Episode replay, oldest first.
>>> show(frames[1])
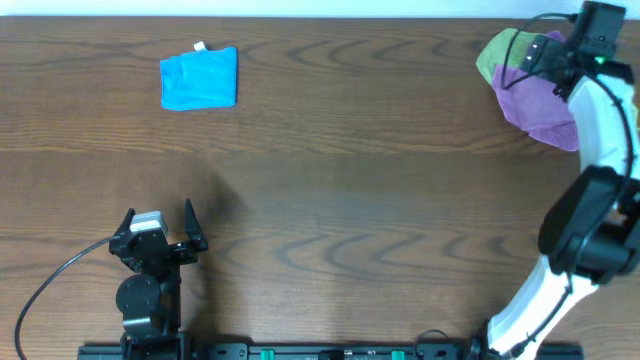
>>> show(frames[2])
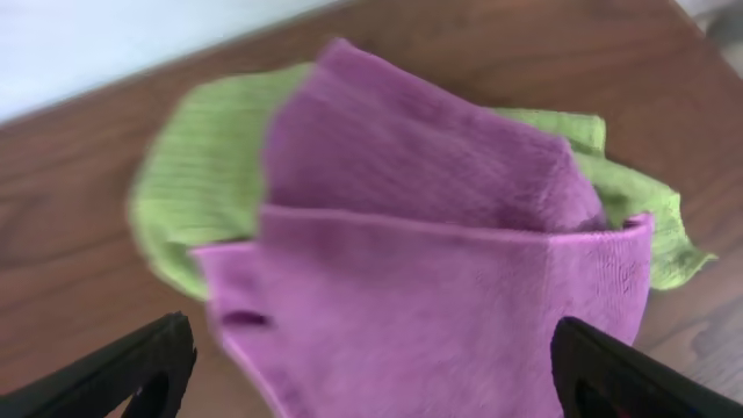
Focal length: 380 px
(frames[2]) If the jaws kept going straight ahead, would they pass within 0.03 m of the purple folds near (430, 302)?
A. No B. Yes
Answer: A. No
